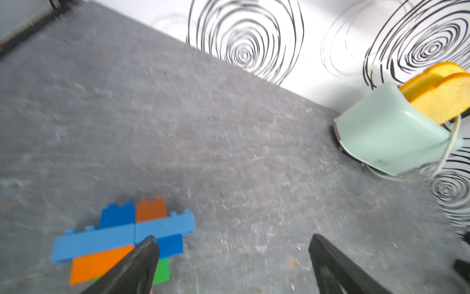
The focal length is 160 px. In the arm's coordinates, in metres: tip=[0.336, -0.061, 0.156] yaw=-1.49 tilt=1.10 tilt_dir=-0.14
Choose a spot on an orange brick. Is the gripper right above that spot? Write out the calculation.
Orange brick: at (149, 210)
Where the gripper would land: (187, 255)
Gap right in the image ≈ -0.056 m
Gap up in the image ≈ 0.040 m
Image right, in the arm's axes = (cos(yaw), sin(yaw)) = (cos(-1.49), sin(-1.49)) = (0.081, -0.997)
Image up, in the arm's axes = (-sin(yaw), cos(yaw)) = (0.997, 0.081)
Move = gap right * image right + gap up * image up = -0.056 * (0.081, -0.997) + 0.040 * (0.997, 0.081) = (0.035, 0.059) m
Target = tip + move = (0.336, -0.061) + (0.035, 0.059) = (0.371, -0.002) m
Length of the move = sqrt(0.035^2 + 0.059^2) = 0.069 m
Lined up (within 0.02 m)? 0.069 >= 0.02, so no
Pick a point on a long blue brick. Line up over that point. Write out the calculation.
Long blue brick: at (76, 244)
Where the gripper would land: (187, 255)
Gap right in the image ≈ -0.112 m
Gap up in the image ≈ 0.006 m
Image right, in the arm's axes = (cos(yaw), sin(yaw)) = (cos(-1.49), sin(-1.49)) = (0.081, -0.997)
Image up, in the arm's axes = (-sin(yaw), cos(yaw)) = (0.997, 0.081)
Move = gap right * image right + gap up * image up = -0.112 * (0.081, -0.997) + 0.006 * (0.997, 0.081) = (-0.003, 0.112) m
Target = tip + move = (0.336, -0.061) + (-0.003, 0.112) = (0.333, 0.051) m
Length of the move = sqrt((-0.003)^2 + 0.112^2) = 0.112 m
Lined up already (within 0.02 m)? 0.112 >= 0.02, so no
